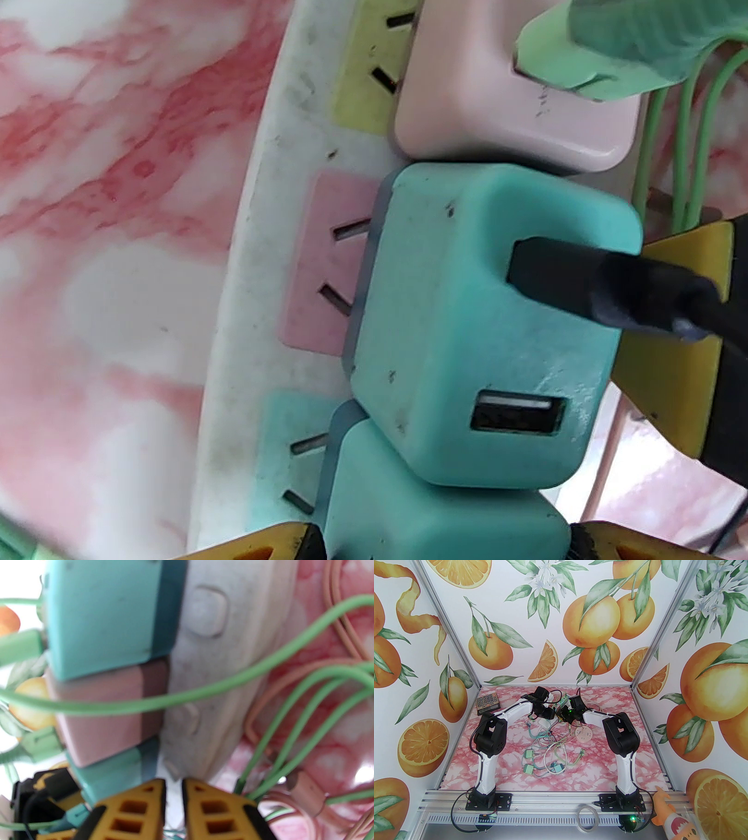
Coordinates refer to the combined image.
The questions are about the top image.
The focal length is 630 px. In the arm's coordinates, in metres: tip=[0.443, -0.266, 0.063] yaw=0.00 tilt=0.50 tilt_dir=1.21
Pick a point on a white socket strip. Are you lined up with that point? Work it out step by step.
White socket strip: at (256, 284)
Where the gripper would land: (407, 530)
Offset right in the picture ~ -0.023 m
Offset up in the picture ~ 0.038 m
Picture right, in the arm's axes = (cos(yaw), sin(yaw)) = (cos(0.00), sin(0.00)) = (1.000, 0.000)
Picture up, in the arm's axes = (-sin(yaw), cos(yaw)) = (0.000, 1.000)
Move = offset right * picture right + offset up * picture up = -0.023 * (1.000, 0.000) + 0.038 * (0.000, 1.000) = (-0.023, 0.038) m
Target = tip + move = (0.443, -0.266) + (-0.023, 0.038) = (0.420, -0.228) m
Length of the move = sqrt((-0.023)**2 + 0.038**2) = 0.044 m
Lined up (within 0.02 m)? 0.044 >= 0.02, so no
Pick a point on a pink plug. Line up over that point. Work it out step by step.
Pink plug: at (505, 45)
Where the gripper would land: (407, 530)
Offset right in the picture ~ 0.009 m
Offset up in the picture ~ 0.071 m
Picture right, in the arm's axes = (cos(yaw), sin(yaw)) = (cos(0.00), sin(0.00)) = (1.000, 0.000)
Picture up, in the arm's axes = (-sin(yaw), cos(yaw)) = (0.000, 1.000)
Move = offset right * picture right + offset up * picture up = 0.009 * (1.000, 0.000) + 0.071 * (0.000, 1.000) = (0.009, 0.071) m
Target = tip + move = (0.443, -0.266) + (0.009, 0.071) = (0.452, -0.195) m
Length of the move = sqrt(0.009**2 + 0.071**2) = 0.072 m
Already lined up (within 0.02 m)? 0.072 >= 0.02, so no
